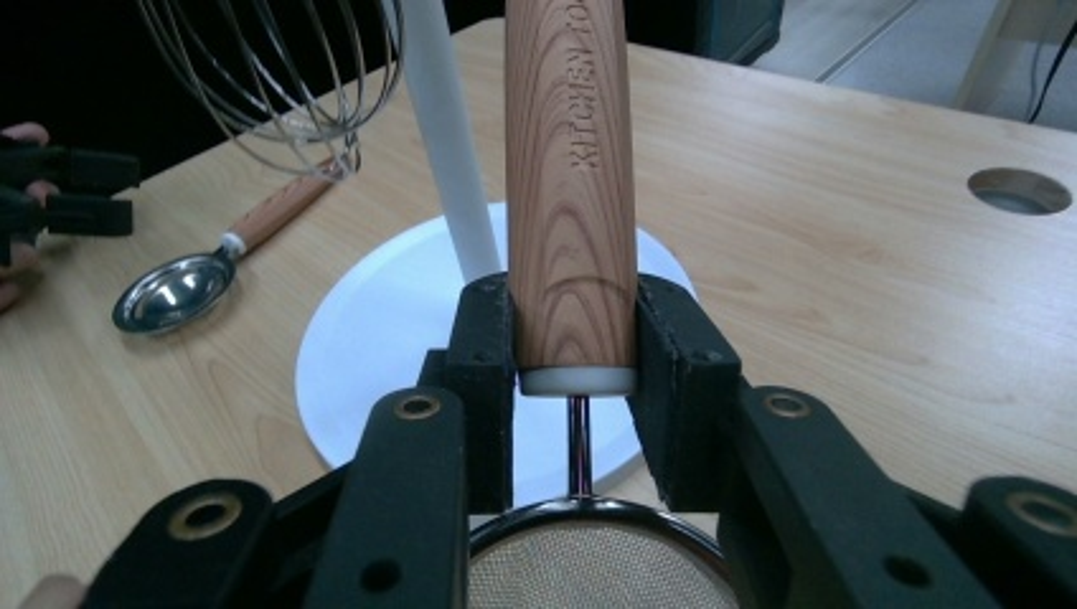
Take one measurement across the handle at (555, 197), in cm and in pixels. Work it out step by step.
Real size ~ 2.3 cm
Opposite edges: (509, 199), (634, 195)
Apparent size = sqrt((634 - 509)**2 + (199 - 195)**2) = 125 px
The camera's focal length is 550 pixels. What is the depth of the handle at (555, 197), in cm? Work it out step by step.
Depth = focal length * real size / apparent size = 550 * 2.3 / 125 = 10.1 cm
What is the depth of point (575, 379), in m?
0.09
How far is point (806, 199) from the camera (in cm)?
34.3
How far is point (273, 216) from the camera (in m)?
0.38
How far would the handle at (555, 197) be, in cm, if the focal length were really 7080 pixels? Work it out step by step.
Depth = focal length * real size / apparent size = 7080 * 2.3 / 125 = 130.3 cm
